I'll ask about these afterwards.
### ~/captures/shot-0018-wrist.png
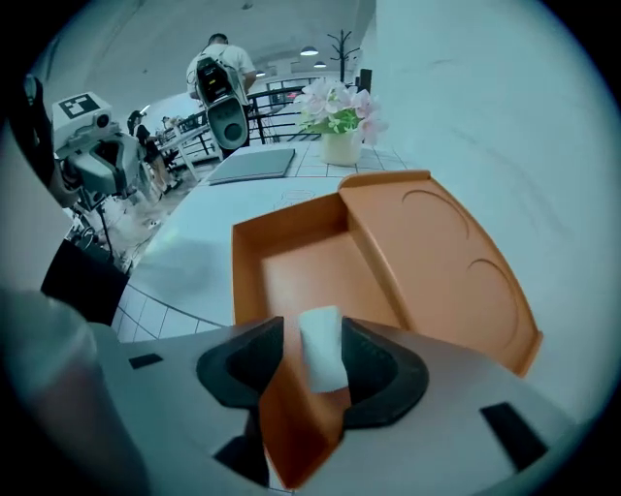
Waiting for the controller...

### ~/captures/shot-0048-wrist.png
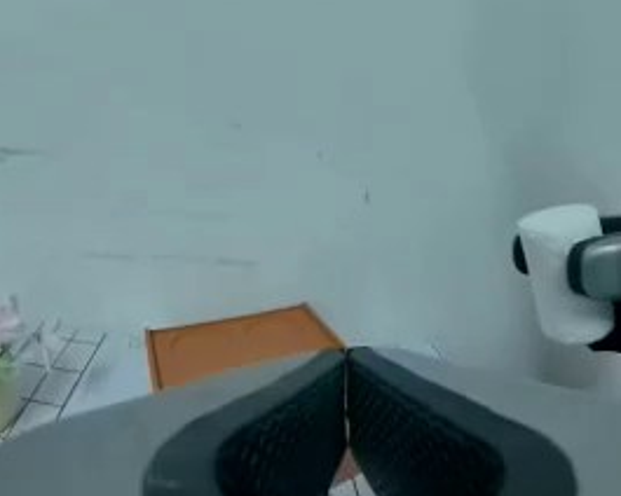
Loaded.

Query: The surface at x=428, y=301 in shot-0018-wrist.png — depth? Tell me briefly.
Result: Approximately 8.6 cm.
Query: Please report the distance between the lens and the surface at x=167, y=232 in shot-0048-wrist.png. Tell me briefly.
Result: Close to 52.2 cm.
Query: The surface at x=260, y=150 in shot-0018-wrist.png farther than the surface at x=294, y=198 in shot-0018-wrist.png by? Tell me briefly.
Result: About 17.0 cm further away.
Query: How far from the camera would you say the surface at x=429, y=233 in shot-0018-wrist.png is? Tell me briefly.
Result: About 11.9 cm.
